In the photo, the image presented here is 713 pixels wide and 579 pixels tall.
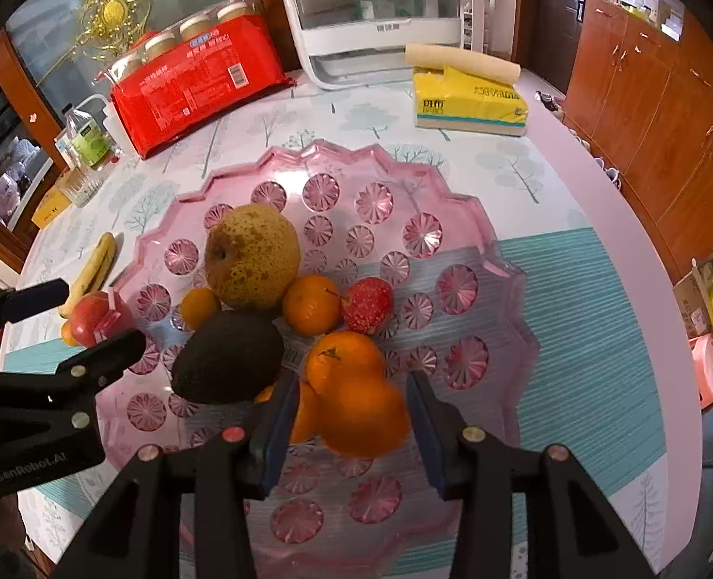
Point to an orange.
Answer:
(362, 414)

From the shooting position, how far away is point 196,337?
0.162 m

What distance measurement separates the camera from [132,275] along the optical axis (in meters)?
0.180

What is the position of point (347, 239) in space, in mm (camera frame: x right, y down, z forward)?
(-6, -37, 217)

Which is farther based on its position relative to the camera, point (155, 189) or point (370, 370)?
point (155, 189)

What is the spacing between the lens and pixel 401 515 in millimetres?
102

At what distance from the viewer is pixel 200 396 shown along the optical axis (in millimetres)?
152

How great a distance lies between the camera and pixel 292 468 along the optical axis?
5.86 inches

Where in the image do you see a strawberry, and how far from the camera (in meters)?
(366, 305), 0.172 meters

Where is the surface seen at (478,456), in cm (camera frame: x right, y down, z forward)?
(3.3, 4.4, 6.5)

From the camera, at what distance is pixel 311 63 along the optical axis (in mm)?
338

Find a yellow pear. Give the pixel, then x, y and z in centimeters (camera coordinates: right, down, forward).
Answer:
[251,255], at (-6.2, -2.1, 16.7)

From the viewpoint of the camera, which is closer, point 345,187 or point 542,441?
point 542,441

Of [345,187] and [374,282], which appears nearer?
[374,282]

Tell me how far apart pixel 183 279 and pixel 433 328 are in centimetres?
18.9

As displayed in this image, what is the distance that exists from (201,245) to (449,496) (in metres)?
0.232

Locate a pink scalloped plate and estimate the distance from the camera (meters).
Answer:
(466, 227), 0.162 meters

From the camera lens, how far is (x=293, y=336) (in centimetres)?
20.0

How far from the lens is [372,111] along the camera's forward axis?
343 millimetres

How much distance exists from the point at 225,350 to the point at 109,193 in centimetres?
48.7

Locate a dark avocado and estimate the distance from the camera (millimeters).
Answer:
(227, 357), 151 millimeters

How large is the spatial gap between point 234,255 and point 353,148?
0.675ft
